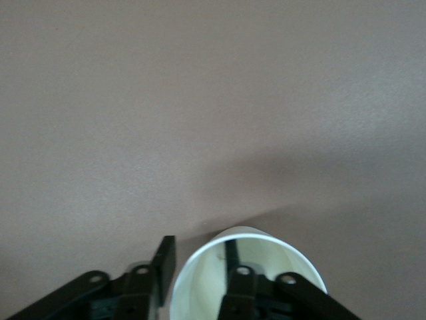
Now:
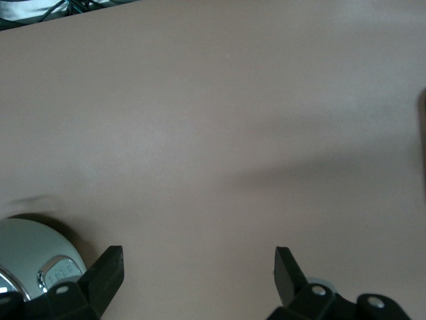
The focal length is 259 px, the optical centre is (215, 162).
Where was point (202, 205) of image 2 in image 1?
[185, 167]
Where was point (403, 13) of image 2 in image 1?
out of view
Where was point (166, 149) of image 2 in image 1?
[102, 65]
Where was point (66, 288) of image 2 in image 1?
on the gripper
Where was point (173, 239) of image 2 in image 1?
[131, 253]
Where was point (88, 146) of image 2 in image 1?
out of view
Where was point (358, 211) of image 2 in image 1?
out of view
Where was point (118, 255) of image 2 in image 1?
on the gripper
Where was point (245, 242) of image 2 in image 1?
[288, 238]
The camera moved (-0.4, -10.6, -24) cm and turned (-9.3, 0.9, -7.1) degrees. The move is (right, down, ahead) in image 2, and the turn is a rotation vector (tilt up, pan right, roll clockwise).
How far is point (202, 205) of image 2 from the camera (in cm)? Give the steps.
In image 1: (185, 167)
Lens distortion: small
Corrected for the turn = (185, 167) rotated by (9.3, -0.9, 7.1) degrees = (183, 121)
Shift in y = 121 - 205 = -84 px
Pixels from centre = 121 - 162 = -41 px
Depth = (focal length · move down - pixels from centre · move ahead) / shift = (259 · (-10.6) - (-41) · (-24)) / (-84) = (-2745.4 - 984) / (-84) = -3729.4 / (-84) = 44.4 cm
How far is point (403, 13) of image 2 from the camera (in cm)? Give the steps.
In image 1: out of view, so can't triangulate
Depth ≈ 40.4 cm
